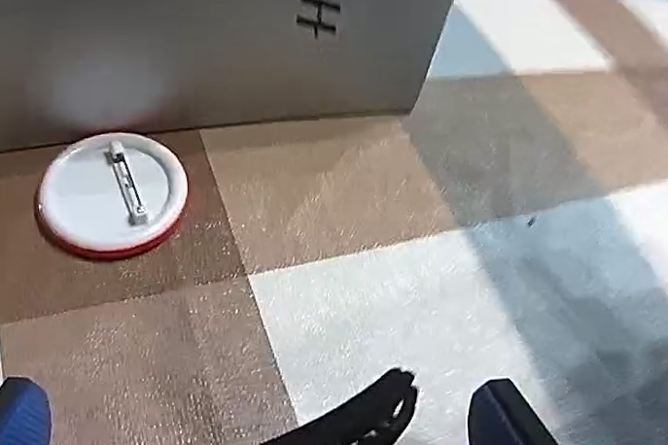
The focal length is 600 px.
To centre the round white badge at pixel (x=113, y=195) in the next shot, should the wrist yaw left or right? left
If this photo were rotated 90 degrees counterclockwise, would the round white badge at pixel (x=113, y=195) end up nearer the top or bottom? bottom
